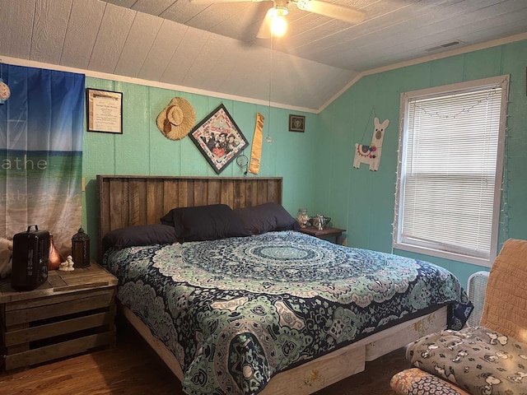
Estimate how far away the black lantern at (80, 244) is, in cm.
278.1
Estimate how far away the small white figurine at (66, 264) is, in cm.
270.1
